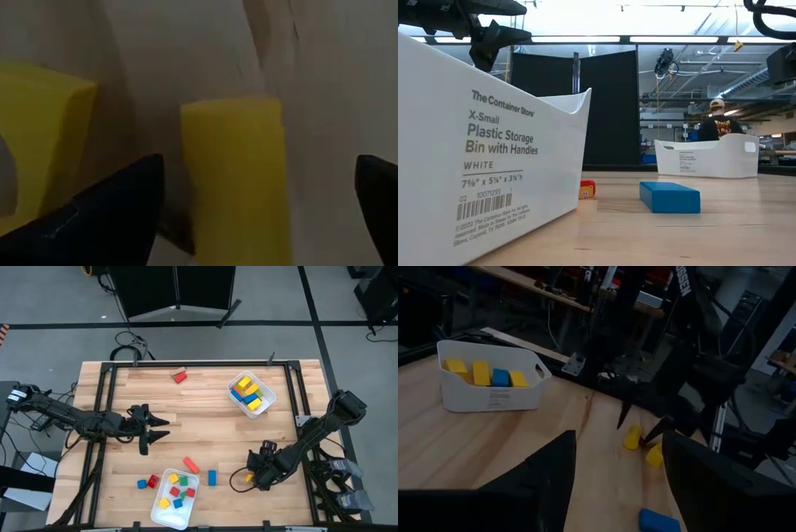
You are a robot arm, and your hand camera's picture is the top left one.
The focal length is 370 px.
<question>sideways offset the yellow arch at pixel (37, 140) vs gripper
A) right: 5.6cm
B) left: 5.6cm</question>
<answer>B)</answer>
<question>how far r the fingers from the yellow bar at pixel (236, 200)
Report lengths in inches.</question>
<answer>0.6in</answer>
